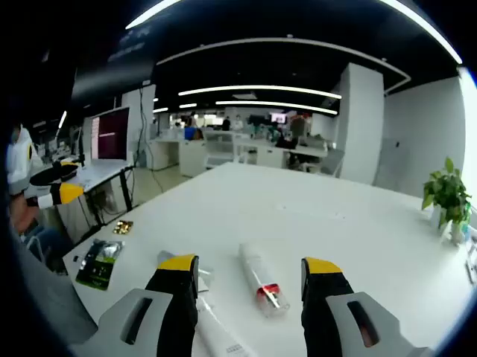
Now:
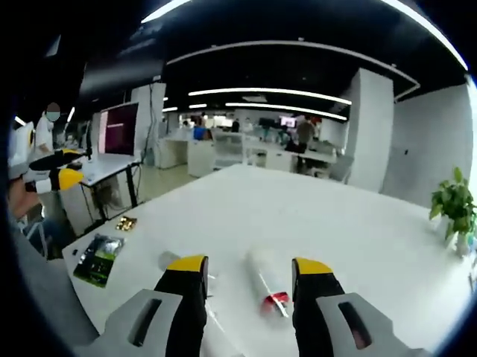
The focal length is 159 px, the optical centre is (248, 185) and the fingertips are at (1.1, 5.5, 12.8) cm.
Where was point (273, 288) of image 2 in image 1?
[264, 280]
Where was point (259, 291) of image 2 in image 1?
[252, 283]
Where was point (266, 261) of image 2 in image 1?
[258, 255]
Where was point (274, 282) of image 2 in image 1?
[266, 274]
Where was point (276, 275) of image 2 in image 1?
[268, 268]
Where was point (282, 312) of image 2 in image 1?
[273, 303]
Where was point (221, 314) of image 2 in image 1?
[218, 307]
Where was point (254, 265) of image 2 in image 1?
[247, 260]
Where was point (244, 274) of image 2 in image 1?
[239, 268]
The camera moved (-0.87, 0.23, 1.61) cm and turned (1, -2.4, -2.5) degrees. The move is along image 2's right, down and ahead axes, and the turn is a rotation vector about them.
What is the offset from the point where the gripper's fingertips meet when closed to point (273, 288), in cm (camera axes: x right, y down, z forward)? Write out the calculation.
In image 1: (264, 280)
Lens distortion: too large to triangulate
Estimated depth ≈ 20.4 cm
Right of the camera ≈ 3.8 cm
Down from the camera ≈ 15.7 cm
Offset = (right, down, depth) - fingertips = (3.8, 15.7, 20.4) - (1.1, 5.5, 12.8) = (2.7, 10.2, 7.6) cm
Would the fingertips close on that exact spot? no
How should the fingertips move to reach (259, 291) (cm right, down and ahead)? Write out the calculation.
In image 1: (252, 283)
Lens distortion: too large to triangulate
Estimated depth ≈ 21.9 cm
Right of the camera ≈ 1.9 cm
Down from the camera ≈ 17.4 cm
Offset = (right, down, depth) - fingertips = (1.9, 17.4, 21.9) - (1.1, 5.5, 12.8) = (0.8, 11.9, 9.1) cm
Would the fingertips close on that exact spot? no
